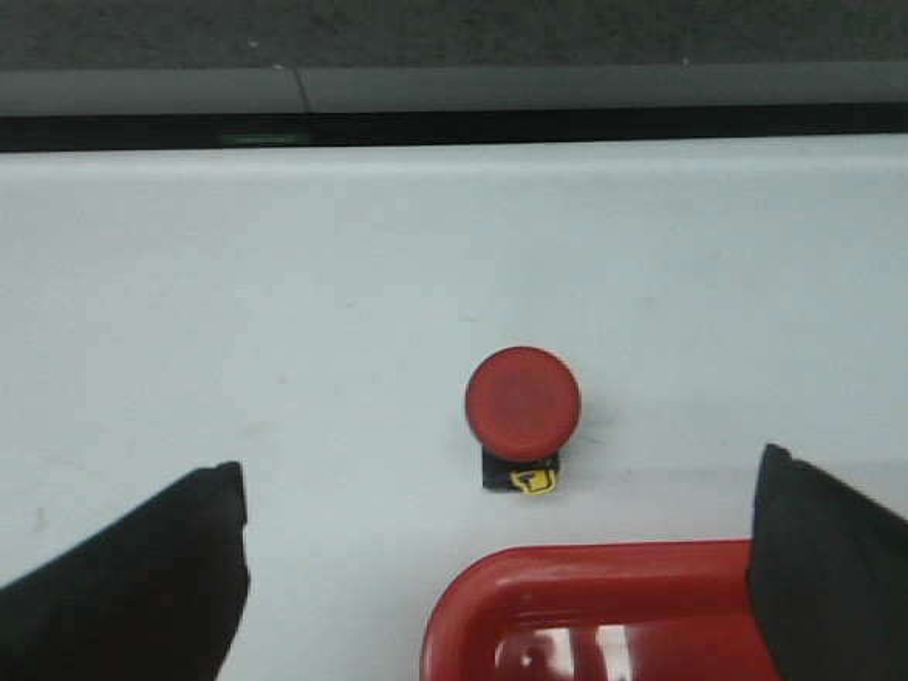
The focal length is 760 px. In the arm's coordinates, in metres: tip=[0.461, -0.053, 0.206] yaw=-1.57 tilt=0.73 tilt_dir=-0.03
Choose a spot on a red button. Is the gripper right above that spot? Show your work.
Red button: at (525, 403)
Spot straight below the gripper: (464, 602)
Error right in the picture: about 0.015 m
Error up in the picture: about 0.056 m
Picture right, in the arm's axes = (cos(yaw), sin(yaw)) = (cos(-1.57), sin(-1.57)) = (0.001, -1.000)
Picture up, in the arm's axes = (-sin(yaw), cos(yaw)) = (1.000, 0.001)
Move = error right * picture right + error up * picture up = 0.015 * (0.001, -1.000) + 0.056 * (1.000, 0.001) = (0.056, -0.015) m
Goal = tip + move = (0.461, -0.053) + (0.056, -0.015) = (0.517, -0.068) m
Distance to move = sqrt(0.056^2 + (-0.015)^2) = 0.058 m
Lined up (within 0.02 m)? 0.058 >= 0.02, so no
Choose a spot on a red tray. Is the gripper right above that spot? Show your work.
Red tray: at (466, 621)
Spot straight below the gripper: (464, 602)
Error right in the picture: about 0.001 m
Error up in the picture: about -0.006 m
Picture right, in the arm's axes = (cos(yaw), sin(yaw)) = (cos(-1.57), sin(-1.57)) = (0.001, -1.000)
Picture up, in the arm's axes = (-sin(yaw), cos(yaw)) = (1.000, 0.001)
Move = error right * picture right + error up * picture up = 0.001 * (0.001, -1.000) + (-0.006) * (1.000, 0.001) = (-0.006, -0.001) m
Goal = tip + move = (0.461, -0.053) + (-0.006, -0.001) = (0.455, -0.054) m
Distance to move = sqrt((-0.006)^2 + (-0.001)^2) = 0.006 m
Lined up (within 0.02 m)? 0.006 < 0.02, so yes
